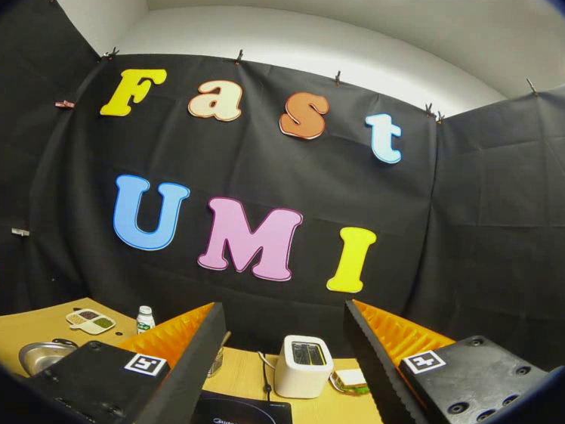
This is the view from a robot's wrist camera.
Query: Quick one: depth of point (299, 270)? Tell me briefly.
Result: Somewhere near 0.941 meters.
Query: Is point (318, 82) less than 0.4 meters from the camera?
Result: Nope.
Query: Between point (424, 148) and point (282, 354), what's the distance? Tell me briefly.
Result: roughly 1.213 meters
Query: Need depth of point (362, 162) from the camera. Tell me briefly.
Result: Roughly 1.031 meters.
Query: How far into the scene is point (319, 55), counting from the camera? Tell me briefly.
Result: 1.279 meters, roughly.
Query: From the camera's viewpoint, is point (282, 354) closer in than point (424, 148)?
Result: Yep.
